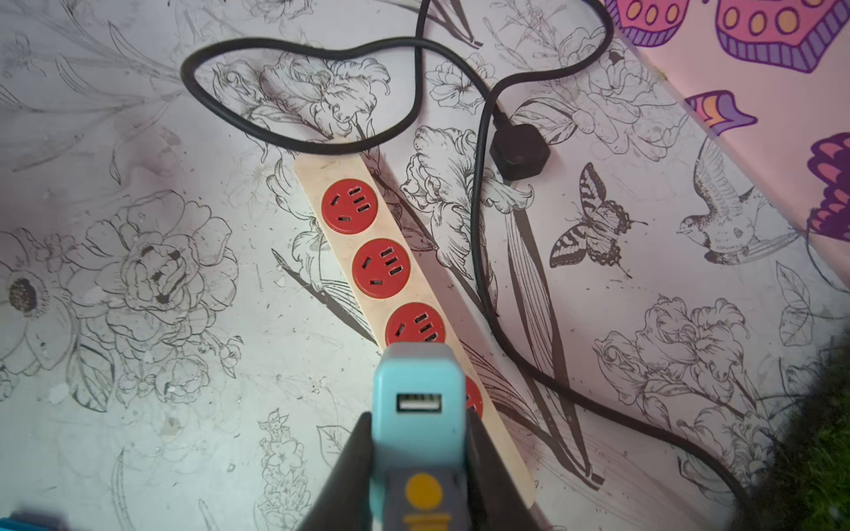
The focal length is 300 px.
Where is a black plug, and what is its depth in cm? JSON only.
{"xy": [518, 148], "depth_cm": 21.4}
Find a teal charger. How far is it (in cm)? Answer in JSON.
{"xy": [420, 380], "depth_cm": 8.1}
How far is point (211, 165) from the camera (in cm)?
22.8
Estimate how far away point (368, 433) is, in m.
0.084
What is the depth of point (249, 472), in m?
0.186
